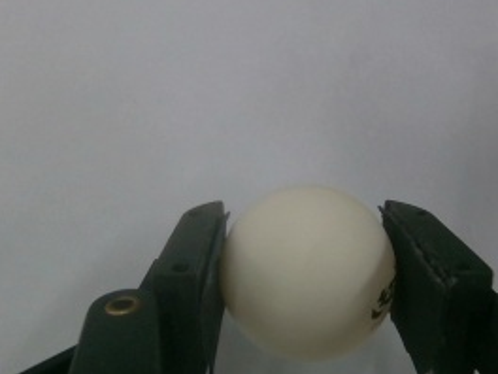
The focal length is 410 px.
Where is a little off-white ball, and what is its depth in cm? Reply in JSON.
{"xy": [306, 263], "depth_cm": 7.0}
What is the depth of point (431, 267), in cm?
6.8
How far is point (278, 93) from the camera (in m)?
0.180
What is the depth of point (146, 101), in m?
0.165
